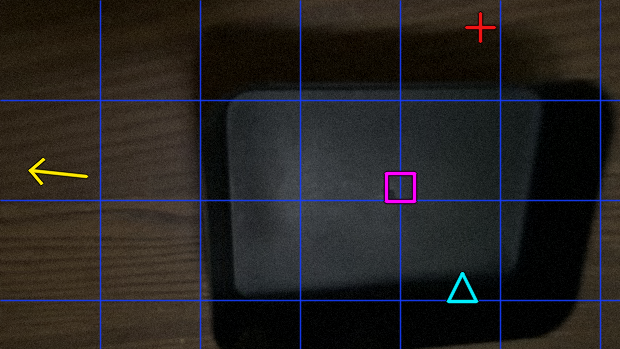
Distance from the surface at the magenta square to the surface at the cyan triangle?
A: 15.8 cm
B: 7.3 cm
B: 7.3 cm
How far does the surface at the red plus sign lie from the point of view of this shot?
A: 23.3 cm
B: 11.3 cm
A: 23.3 cm
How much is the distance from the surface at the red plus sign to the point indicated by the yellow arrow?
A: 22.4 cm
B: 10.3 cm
A: 22.4 cm
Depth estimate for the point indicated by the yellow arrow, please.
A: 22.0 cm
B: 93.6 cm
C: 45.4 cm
A: 22.0 cm
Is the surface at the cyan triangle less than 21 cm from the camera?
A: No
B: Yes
A: No
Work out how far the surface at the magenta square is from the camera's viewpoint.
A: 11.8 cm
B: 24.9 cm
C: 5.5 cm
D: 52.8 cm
B: 24.9 cm
